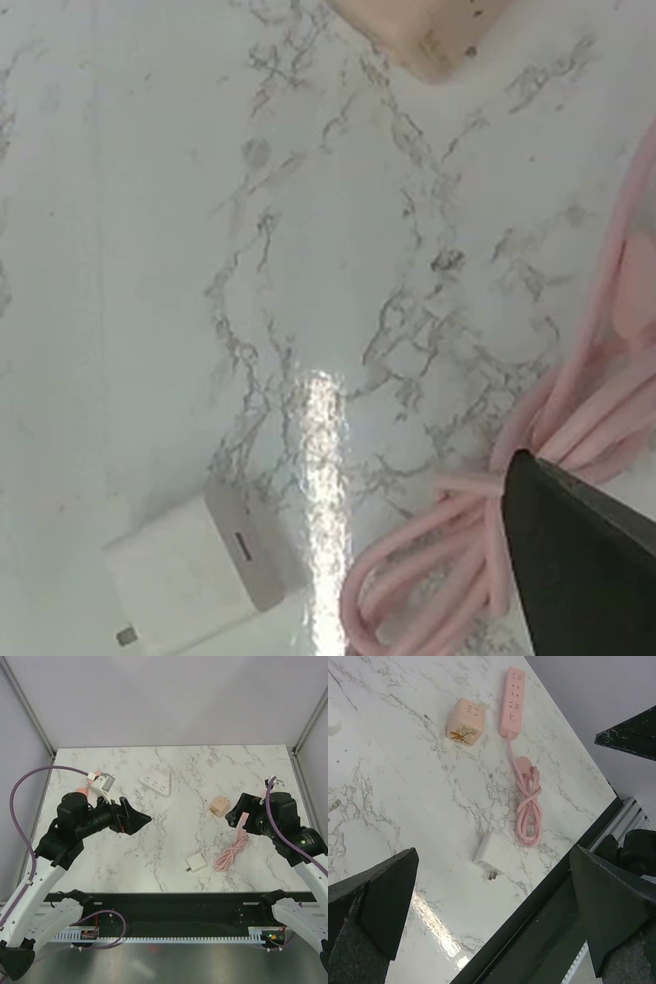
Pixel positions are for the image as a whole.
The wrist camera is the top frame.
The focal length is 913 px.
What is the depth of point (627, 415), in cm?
29.0
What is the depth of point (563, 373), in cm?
31.8
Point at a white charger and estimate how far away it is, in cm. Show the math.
Location: (196, 575)
Edge pixels: (125, 612), (258, 536)
Size in pixels = √((258 − 125)² + (612 − 536)²) = 153 px
True size ≈ 6.3 cm
Depth = focal length × true size / size in pixels = 913 × 6.3 / 153 = 37.6 cm
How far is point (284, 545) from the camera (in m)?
0.383
